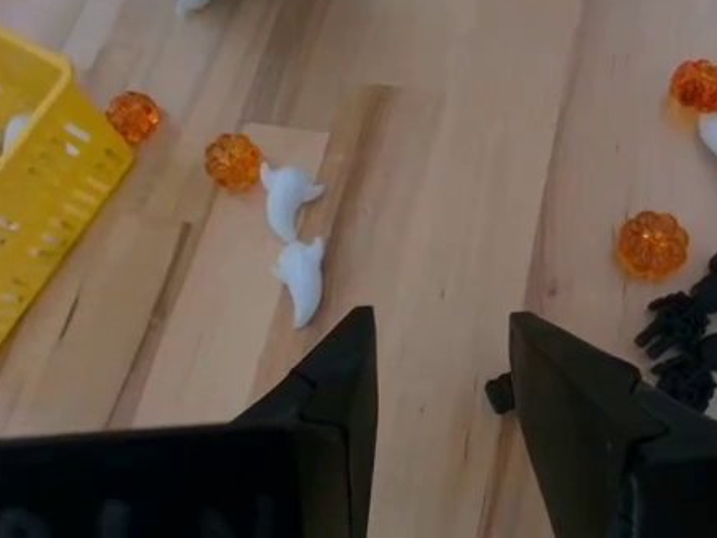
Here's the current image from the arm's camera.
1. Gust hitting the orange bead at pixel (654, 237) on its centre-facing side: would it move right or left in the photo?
right
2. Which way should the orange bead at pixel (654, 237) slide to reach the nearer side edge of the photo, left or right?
right
